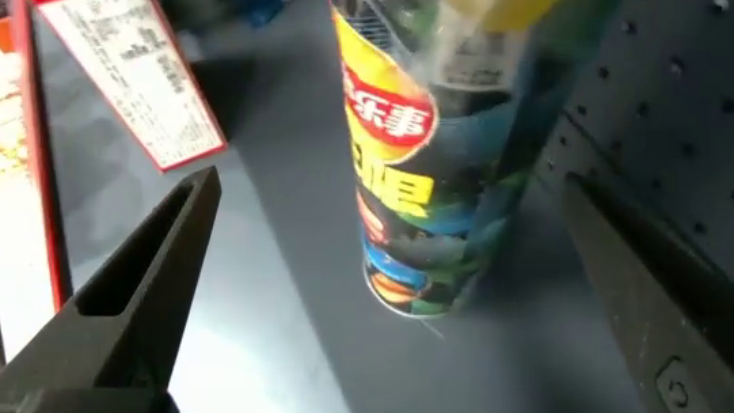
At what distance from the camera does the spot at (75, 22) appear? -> 200 millimeters
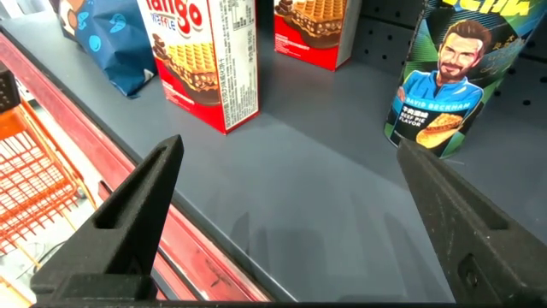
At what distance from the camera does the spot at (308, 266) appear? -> 198 millimeters
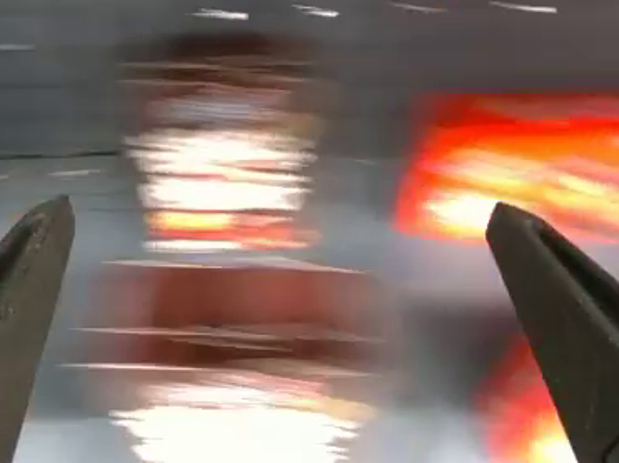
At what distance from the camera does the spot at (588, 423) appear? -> 92 millimeters
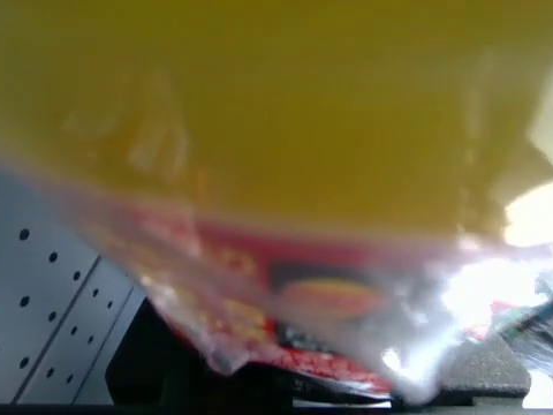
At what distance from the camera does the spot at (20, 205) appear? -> 167 millimeters
